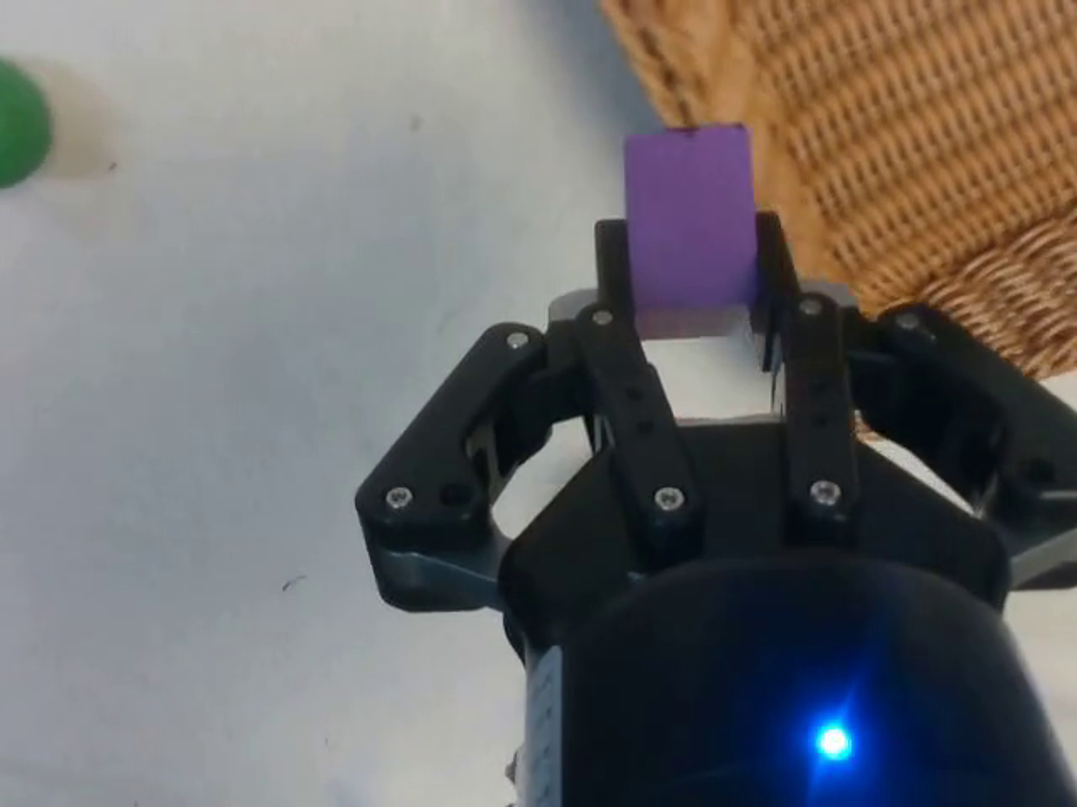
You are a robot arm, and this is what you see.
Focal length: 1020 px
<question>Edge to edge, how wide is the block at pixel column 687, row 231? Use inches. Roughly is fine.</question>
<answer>Roughly 1 in</answer>
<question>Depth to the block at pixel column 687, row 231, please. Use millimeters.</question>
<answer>Roughly 201 mm</answer>
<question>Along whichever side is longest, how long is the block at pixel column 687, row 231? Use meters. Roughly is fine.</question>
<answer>Roughly 0.04 m</answer>
